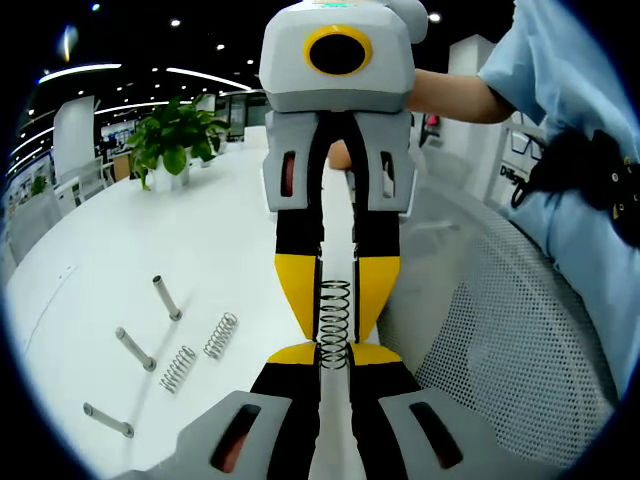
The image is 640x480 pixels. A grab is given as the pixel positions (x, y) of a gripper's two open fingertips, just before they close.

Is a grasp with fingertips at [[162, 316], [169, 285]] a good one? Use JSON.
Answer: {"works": true}

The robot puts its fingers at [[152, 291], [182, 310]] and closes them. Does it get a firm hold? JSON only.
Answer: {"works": true}

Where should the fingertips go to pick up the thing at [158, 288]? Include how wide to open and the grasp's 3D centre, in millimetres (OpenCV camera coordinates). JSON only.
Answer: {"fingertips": [[163, 310], [169, 289]], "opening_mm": 32, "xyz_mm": [-180, 63, 175]}

